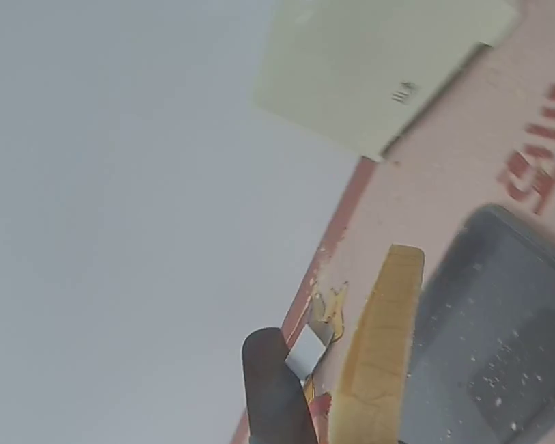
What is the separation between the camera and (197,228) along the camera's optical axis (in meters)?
0.54

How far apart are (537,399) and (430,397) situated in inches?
2.67

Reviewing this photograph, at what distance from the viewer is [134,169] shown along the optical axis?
1.679 feet

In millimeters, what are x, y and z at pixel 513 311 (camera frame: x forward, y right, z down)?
(116, 92, 35)

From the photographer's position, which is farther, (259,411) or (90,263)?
(90,263)

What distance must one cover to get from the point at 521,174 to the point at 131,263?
1.826 feet

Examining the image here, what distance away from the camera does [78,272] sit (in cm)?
58.1

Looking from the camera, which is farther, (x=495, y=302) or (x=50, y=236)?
(x=50, y=236)

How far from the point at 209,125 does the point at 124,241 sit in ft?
0.74

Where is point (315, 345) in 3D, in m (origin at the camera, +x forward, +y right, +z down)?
(0.327, 0.034, 0.118)

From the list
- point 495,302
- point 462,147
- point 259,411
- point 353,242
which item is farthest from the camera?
point 353,242

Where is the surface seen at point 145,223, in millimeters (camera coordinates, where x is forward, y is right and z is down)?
(541, -201, 0)

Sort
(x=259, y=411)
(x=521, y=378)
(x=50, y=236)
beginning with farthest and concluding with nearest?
(x=50, y=236)
(x=259, y=411)
(x=521, y=378)

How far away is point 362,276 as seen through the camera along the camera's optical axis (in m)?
0.32

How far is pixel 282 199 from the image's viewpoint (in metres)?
0.52

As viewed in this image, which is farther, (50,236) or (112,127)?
(50,236)

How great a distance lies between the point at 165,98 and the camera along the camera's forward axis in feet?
1.55

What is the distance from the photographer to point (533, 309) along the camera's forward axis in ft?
0.35

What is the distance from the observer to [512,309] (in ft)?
0.39

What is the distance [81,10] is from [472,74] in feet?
1.62

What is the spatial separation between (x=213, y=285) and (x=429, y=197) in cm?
41.5

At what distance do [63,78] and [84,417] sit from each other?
70.3 centimetres

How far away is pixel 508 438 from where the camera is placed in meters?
0.09
